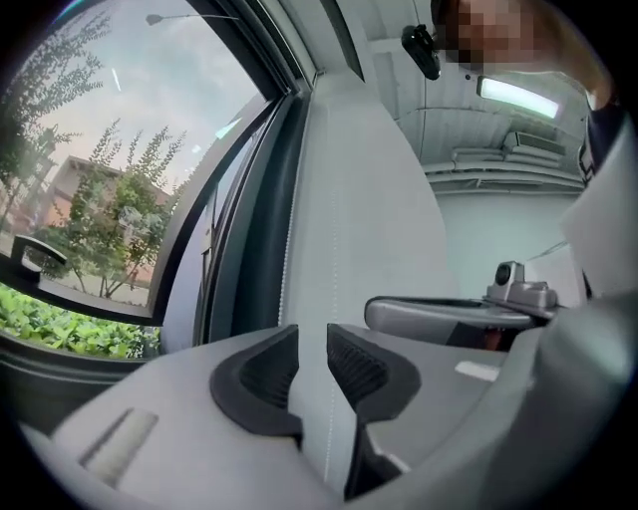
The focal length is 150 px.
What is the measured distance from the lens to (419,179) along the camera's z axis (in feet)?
0.611

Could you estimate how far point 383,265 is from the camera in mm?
173

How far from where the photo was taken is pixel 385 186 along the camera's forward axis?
206 millimetres

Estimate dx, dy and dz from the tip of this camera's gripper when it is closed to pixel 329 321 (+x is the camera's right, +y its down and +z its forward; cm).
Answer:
(1.0, 3.3, 6.7)

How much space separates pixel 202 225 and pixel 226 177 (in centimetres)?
13.8

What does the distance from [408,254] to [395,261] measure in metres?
0.018

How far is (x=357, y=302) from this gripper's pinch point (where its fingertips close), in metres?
0.075

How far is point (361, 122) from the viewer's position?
28.6cm

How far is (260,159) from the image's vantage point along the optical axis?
24.8 centimetres

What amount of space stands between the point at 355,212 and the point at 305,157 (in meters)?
0.200

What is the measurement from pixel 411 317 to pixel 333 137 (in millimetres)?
379

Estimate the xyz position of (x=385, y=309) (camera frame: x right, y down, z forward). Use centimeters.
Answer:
(4.4, 3.6, 8.6)

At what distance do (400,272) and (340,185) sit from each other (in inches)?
6.62

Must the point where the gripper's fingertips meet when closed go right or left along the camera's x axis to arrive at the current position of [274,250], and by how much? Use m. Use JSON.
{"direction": "left", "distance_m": 0.066}

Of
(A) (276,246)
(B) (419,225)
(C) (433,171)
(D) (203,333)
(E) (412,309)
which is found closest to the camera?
(E) (412,309)

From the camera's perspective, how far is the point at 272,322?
188 millimetres

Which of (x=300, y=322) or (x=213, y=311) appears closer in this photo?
(x=213, y=311)

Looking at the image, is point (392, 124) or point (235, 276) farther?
point (392, 124)

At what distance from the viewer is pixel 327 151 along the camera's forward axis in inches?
11.34

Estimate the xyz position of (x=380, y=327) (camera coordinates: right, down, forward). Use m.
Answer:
(0.042, 0.049, 0.087)

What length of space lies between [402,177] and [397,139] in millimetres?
107

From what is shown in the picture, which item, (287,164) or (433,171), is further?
(433,171)

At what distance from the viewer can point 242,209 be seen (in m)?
0.205

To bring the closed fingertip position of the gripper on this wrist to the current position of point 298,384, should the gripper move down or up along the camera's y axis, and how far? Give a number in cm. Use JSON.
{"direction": "down", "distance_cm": 12.3}

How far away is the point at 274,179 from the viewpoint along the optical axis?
0.846 feet

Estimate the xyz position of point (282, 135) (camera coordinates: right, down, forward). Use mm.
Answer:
(-79, -288, 315)

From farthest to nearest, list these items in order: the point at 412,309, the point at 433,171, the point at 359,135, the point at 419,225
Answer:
the point at 433,171 > the point at 359,135 > the point at 419,225 > the point at 412,309
